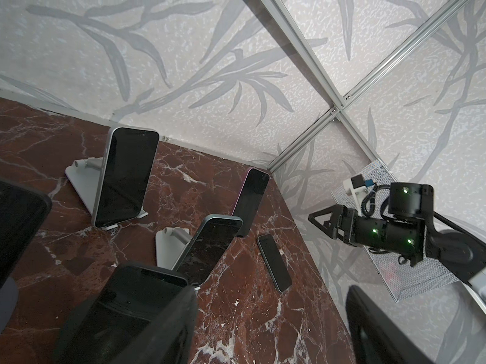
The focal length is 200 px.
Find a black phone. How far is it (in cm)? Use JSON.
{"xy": [207, 247], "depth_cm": 31.6}
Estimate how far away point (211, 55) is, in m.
0.458
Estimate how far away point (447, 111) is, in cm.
62.6
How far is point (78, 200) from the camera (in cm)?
31.7
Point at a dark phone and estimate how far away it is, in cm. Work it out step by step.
Location: (128, 166)
Edge pixels: (115, 223), (136, 129)
Apparent size = √((136 - 115)² + (223 - 129)²) = 96 px
Real size ≈ 14.4 cm
Distance from the camera = focal length × real size / apparent size = 200 × 14.4 / 96 = 30.0 cm
